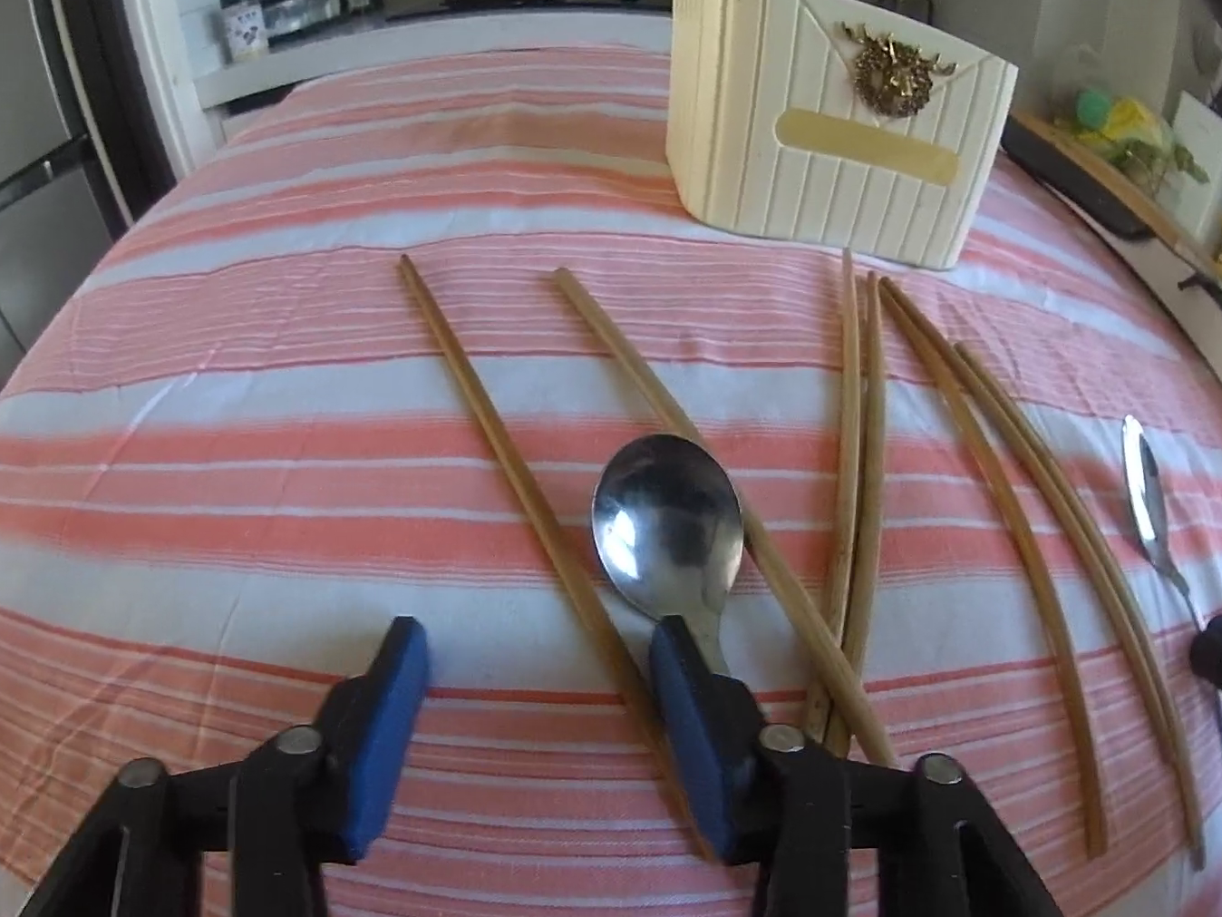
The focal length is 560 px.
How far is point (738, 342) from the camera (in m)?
0.182
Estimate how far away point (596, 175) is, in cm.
26.3
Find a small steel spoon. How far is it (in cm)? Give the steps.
Location: (667, 506)
Edges: (594, 540), (740, 559)
Span in pixels = sqrt((740 - 594)^2 + (559 - 540)^2) = 147 px
Actual span ≈ 3.4 cm
Distance = focal length * actual span / span in pixels = 560 * 3.4 / 147 = 13.0 cm
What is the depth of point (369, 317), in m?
0.197
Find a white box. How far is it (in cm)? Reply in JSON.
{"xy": [778, 146], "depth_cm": 18.9}
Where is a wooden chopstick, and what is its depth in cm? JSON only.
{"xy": [844, 686], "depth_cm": 10.6}
